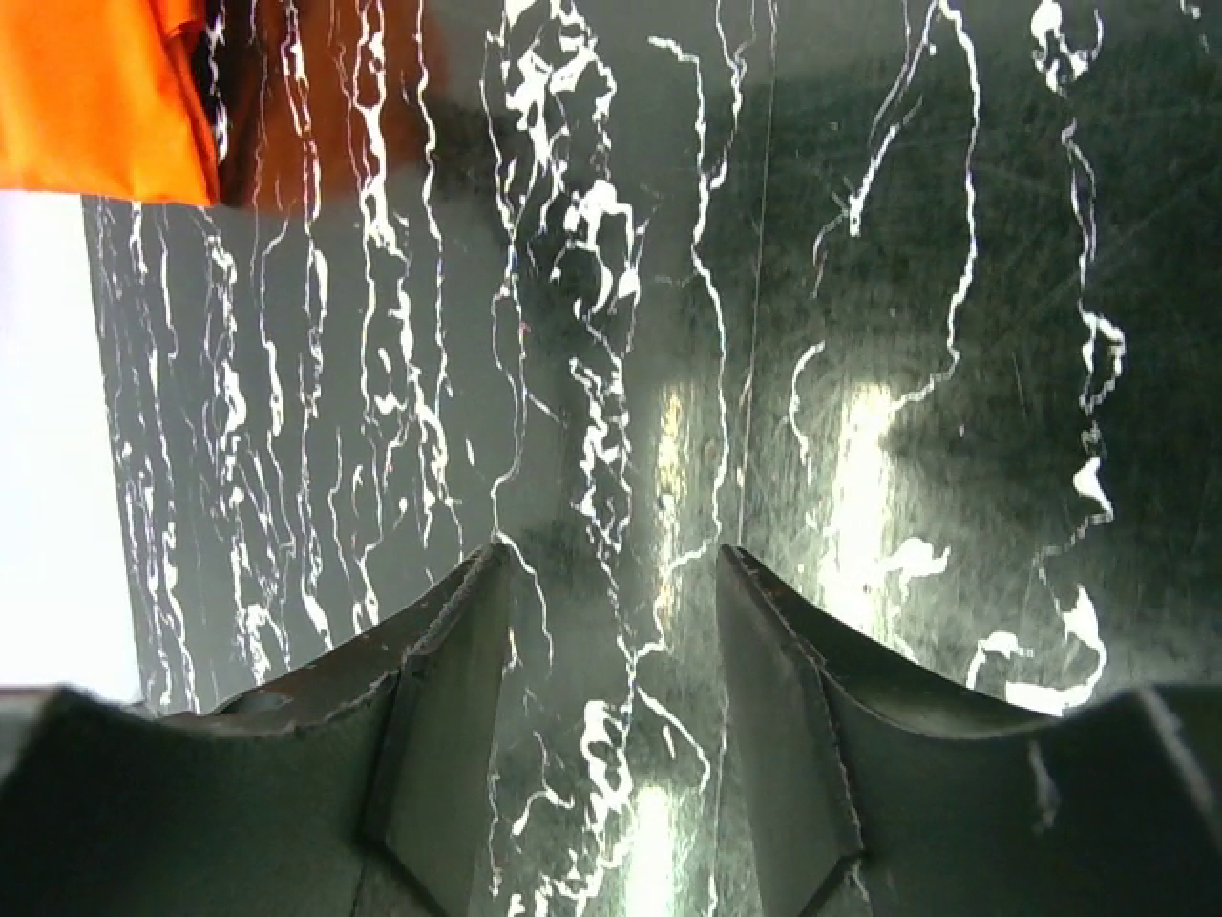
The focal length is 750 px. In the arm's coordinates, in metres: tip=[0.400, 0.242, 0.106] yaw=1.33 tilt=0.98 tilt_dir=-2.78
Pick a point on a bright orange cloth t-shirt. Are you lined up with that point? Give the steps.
Bright orange cloth t-shirt: pixel (104, 115)
Going straight down, the gripper lands at: (816, 501)
Error right in the picture ≈ -0.379 m
Error up in the picture ≈ 0.178 m
Picture right, in the arm's axes = (cos(yaw), sin(yaw)) = (cos(1.33), sin(1.33)) = (0.238, 0.971)
Picture up, in the arm's axes = (-sin(yaw), cos(yaw)) = (-0.971, 0.238)
Move = error right × picture right + error up × picture up = -0.379 × (0.238, 0.971) + 0.178 × (-0.971, 0.238) = (-0.263, -0.326) m
Goal = tip + move = (0.400, 0.242) + (-0.263, -0.326) = (0.137, -0.084) m
Length of the move = √((-0.263)² + (-0.326)²) = 0.419 m
Lined up (within 0.02 m)? 0.419 ≥ 0.02, so no
